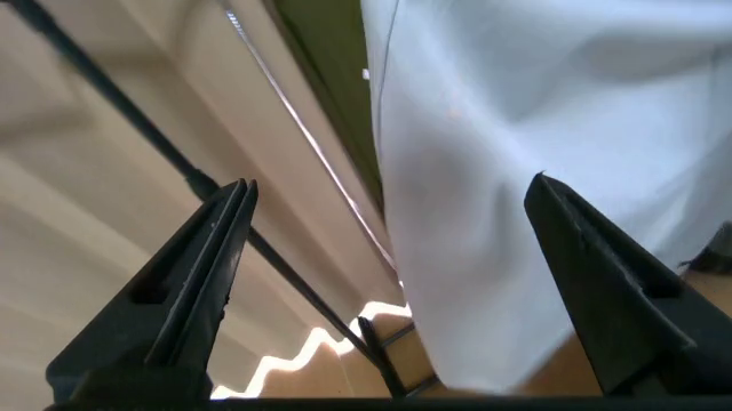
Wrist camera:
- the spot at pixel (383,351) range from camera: 1140 mm.
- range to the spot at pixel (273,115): 628 mm.
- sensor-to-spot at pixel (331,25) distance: 467 mm.
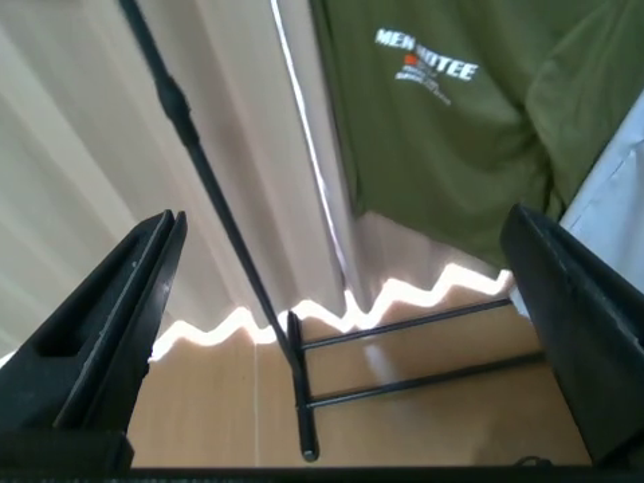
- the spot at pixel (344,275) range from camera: 1122 mm.
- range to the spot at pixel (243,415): 1140 mm.
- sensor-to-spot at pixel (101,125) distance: 738 mm.
